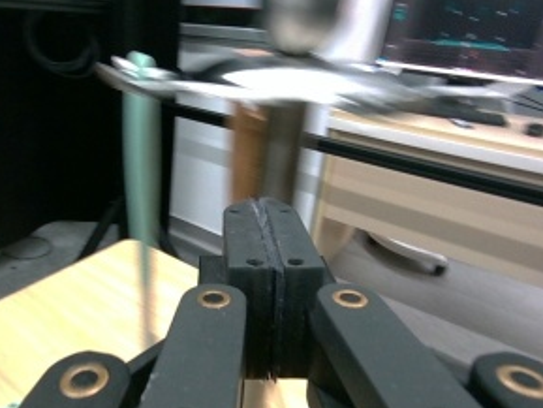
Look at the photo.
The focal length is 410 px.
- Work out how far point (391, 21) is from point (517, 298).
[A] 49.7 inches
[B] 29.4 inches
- [A]
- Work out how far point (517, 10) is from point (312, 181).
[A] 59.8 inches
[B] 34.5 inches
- [B]
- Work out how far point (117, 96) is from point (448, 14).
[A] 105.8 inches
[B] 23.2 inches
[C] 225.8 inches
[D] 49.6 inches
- [D]
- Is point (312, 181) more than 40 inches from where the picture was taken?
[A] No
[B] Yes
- [B]
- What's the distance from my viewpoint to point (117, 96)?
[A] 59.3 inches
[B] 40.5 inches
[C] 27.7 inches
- [A]
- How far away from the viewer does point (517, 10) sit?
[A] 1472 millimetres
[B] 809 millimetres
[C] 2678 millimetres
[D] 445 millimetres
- [A]
